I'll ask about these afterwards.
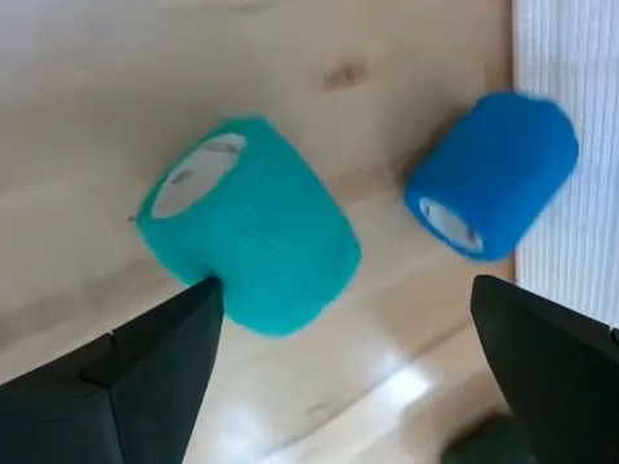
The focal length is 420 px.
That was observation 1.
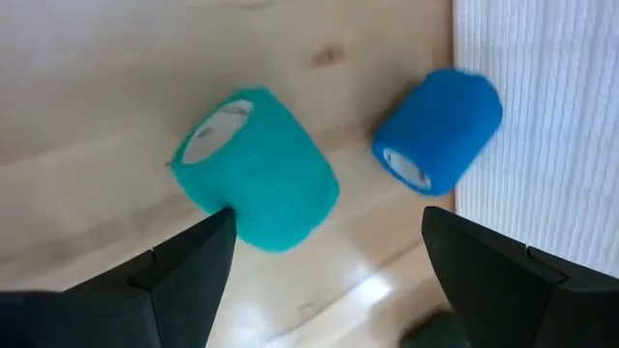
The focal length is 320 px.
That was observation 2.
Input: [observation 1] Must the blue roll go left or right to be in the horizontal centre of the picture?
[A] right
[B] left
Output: B
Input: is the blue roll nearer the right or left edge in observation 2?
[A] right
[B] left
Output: A
